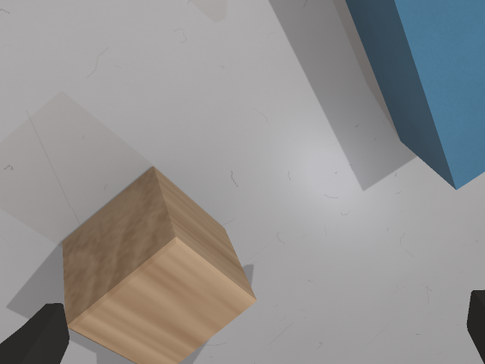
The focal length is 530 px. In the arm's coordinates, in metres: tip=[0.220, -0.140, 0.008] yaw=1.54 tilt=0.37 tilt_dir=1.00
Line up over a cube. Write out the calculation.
Cube: at (152, 275)
Going straight down, the gripper lands at: (210, 185)
Gap right in the picture ≈ -0.027 m
Gap up in the picture ≈ 0.002 m
Picture right, in the arm's axes = (cos(yaw), sin(yaw)) = (cos(1.54), sin(1.54)) = (0.031, 1.000)
Picture up, in the arm's axes = (-sin(yaw), cos(yaw)) = (-1.000, 0.031)
Move = gap right * picture right + gap up * picture up = -0.027 * (0.031, 1.000) + 0.002 * (-1.000, 0.031) = (-0.003, -0.027) m
Goal = tip + move = (0.220, -0.140) + (-0.003, -0.027) = (0.217, -0.167) m
Distance to move = sqrt((-0.003)^2 + (-0.027)^2) = 0.027 m
Lined up before moving (within 0.02 m)? 0.027 >= 0.02, so no
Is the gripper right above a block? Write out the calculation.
Block: at (463, 49)
Going straight down, the gripper lands at: (210, 185)
Gap right in the picture ≈ 0.071 m
Gap up in the picture ≈ 0.054 m
Picture right, in the arm's axes = (cos(yaw), sin(yaw)) = (cos(1.54), sin(1.54)) = (0.031, 1.000)
Picture up, in the arm's axes = (-sin(yaw), cos(yaw)) = (-1.000, 0.031)
Move = gap right * picture right + gap up * picture up = 0.071 * (0.031, 1.000) + 0.054 * (-1.000, 0.031) = (-0.052, 0.073) m
Goal = tip + move = (0.220, -0.140) + (-0.052, 0.073) = (0.168, -0.067) m
Distance to move = sqrt((-0.052)^2 + 0.073^2) = 0.090 m
Lined up (within 0.02 m)? 0.090 >= 0.02, so no
